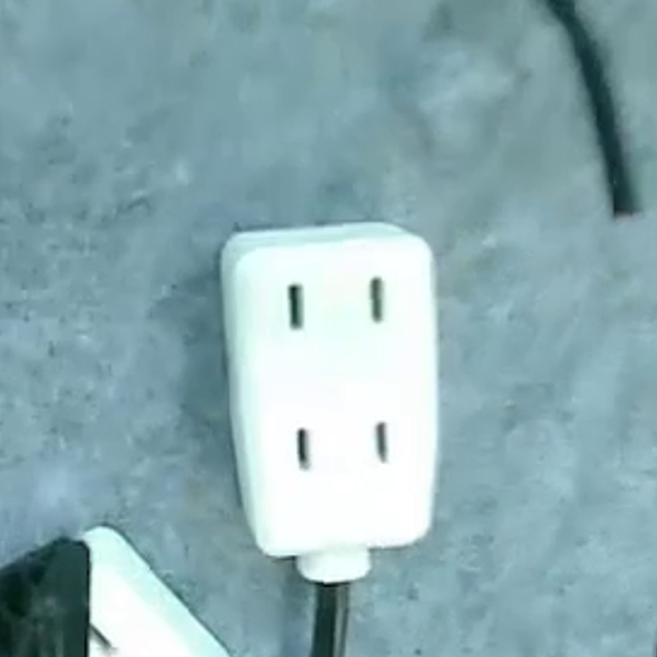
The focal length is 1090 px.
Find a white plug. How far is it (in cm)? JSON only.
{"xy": [329, 305], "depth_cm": 15.8}
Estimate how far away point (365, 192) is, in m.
0.176
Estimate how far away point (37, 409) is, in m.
0.178
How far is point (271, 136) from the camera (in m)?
0.172
